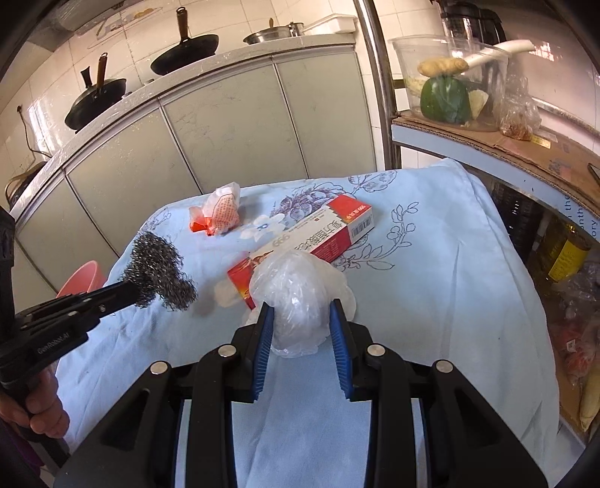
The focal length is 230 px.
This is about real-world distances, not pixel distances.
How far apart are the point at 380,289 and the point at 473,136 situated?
0.948 feet

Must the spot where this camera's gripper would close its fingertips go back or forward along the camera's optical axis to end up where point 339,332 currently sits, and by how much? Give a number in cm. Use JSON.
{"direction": "back", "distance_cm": 3.9}

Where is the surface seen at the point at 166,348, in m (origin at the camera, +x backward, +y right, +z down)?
(-0.167, -0.120, 0.090)

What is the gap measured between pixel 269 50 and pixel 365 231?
731mm

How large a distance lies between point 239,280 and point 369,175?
0.174 meters

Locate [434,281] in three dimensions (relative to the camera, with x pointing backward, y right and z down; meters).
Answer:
(-0.152, 0.101, 0.025)

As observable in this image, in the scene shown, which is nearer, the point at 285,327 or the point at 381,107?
the point at 285,327

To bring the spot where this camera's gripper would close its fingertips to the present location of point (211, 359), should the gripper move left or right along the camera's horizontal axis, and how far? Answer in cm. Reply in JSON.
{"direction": "left", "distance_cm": 3.3}

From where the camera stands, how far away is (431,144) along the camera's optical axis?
314mm

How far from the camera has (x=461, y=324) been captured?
0.121 m

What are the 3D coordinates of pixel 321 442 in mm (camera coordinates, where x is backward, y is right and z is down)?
(-96, 12, 110)

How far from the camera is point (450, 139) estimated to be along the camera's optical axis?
0.893ft

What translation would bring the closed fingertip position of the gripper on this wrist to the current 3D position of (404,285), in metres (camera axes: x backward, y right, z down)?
(-0.031, 0.076, -0.009)

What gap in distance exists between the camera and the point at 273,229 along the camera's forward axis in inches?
9.86

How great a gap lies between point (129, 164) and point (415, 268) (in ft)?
2.518

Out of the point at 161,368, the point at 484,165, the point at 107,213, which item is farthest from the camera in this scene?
the point at 107,213

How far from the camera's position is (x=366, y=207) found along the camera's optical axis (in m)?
0.199

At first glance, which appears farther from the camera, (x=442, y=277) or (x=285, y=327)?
(x=442, y=277)

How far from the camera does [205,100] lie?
0.560 metres

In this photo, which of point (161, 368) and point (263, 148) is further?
point (263, 148)

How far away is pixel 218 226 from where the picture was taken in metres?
0.250

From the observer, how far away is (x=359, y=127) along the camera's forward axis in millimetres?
884

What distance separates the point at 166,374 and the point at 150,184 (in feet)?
2.417

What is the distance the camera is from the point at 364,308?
157mm

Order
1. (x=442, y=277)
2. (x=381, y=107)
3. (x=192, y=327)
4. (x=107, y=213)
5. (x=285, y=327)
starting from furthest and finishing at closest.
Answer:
(x=107, y=213)
(x=381, y=107)
(x=192, y=327)
(x=442, y=277)
(x=285, y=327)

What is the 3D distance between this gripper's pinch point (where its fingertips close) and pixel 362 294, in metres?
0.058

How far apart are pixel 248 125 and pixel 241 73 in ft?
0.621
